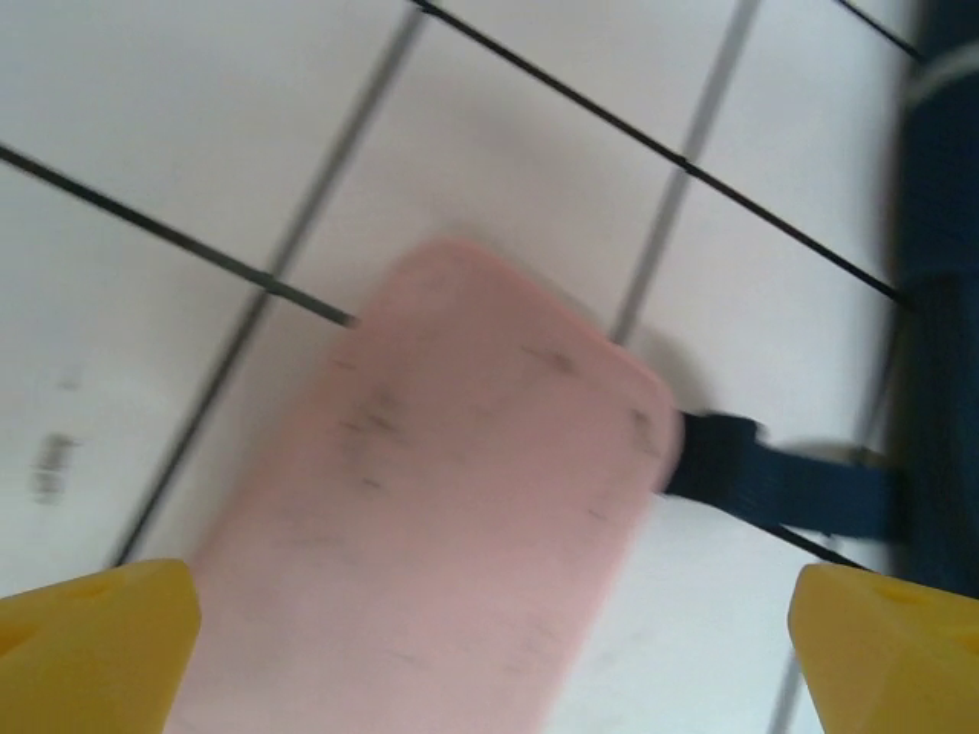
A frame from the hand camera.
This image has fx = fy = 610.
the navy strap less than 9.5cm from the end effector fingertips
Return a boolean. -> False
In this picture, the pink case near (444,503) is left of the gripper or right? -> Left
How far ahead of the fingertips is the pink case, measured along the gripper's pointing direction? -> 4.4cm
